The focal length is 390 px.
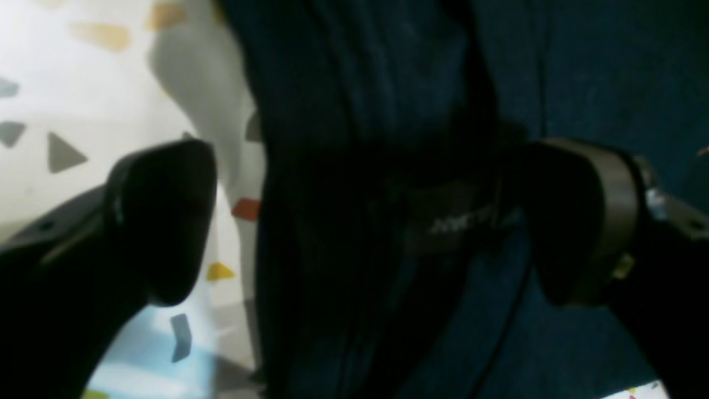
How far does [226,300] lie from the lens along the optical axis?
120 mm

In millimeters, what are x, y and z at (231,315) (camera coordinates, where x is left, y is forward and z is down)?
(37, 121, 35)

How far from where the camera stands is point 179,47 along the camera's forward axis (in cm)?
10.7

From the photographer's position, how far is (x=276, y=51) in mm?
106

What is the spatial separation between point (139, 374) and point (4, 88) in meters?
0.082

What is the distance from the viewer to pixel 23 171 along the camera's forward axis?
10.1 cm

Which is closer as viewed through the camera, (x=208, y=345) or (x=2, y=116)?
(x=2, y=116)

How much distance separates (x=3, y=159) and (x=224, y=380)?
0.274 ft

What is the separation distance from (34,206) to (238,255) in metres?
0.051

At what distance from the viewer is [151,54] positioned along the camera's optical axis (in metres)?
0.105

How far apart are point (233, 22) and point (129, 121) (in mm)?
38

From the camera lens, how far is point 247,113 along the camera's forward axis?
0.106 meters

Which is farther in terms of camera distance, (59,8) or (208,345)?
(208,345)

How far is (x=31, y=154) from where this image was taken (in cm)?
10.1

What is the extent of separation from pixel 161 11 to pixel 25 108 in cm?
4.1

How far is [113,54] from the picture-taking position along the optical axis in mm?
102

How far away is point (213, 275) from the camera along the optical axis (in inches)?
4.59

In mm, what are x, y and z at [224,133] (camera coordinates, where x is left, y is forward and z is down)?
(35, 107, -18)

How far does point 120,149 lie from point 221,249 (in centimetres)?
3.7

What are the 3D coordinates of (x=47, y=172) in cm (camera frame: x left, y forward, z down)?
(7.7, 10.3, -0.7)
